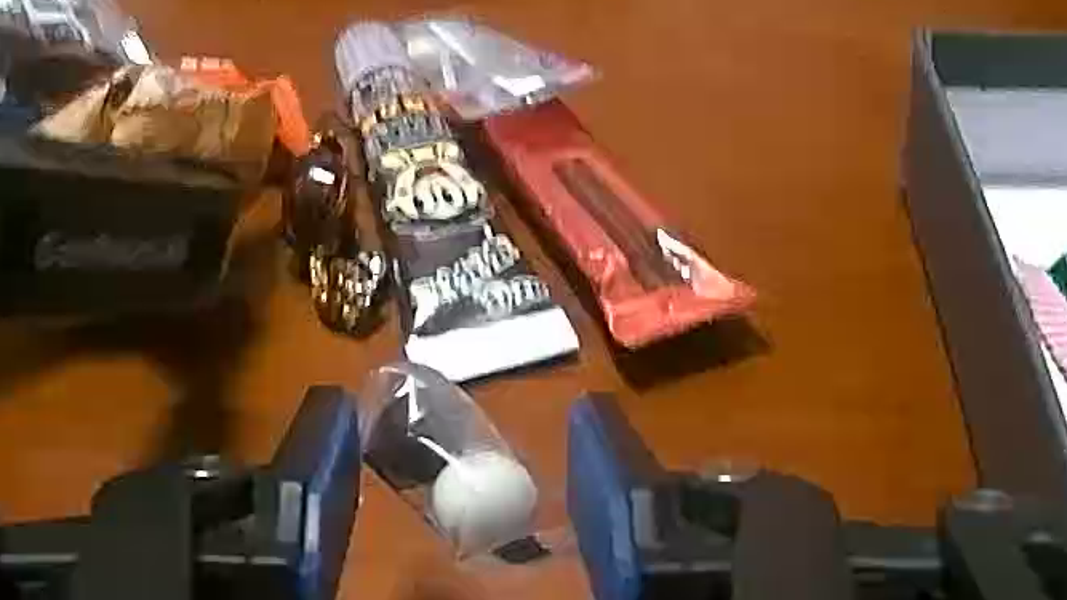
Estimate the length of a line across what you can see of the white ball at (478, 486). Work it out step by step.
Real size ≈ 1.1 cm
Endpoints: (464, 454), (503, 544)
Size in the image = sqrt((503 - 464)^2 + (544 - 454)^2) = 98 px
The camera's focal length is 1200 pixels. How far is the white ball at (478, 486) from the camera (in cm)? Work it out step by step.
Distance from the camera = focal length * real size / size in the image = 1200 * 1.1 / 98 = 13.5 cm
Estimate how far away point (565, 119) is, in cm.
29.9
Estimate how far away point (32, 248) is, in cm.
14.8
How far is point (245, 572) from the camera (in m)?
0.090
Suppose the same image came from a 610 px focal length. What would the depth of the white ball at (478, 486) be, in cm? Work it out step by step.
Distance from the camera = focal length * real size / size in the image = 610 * 1.1 / 98 = 6.8 cm
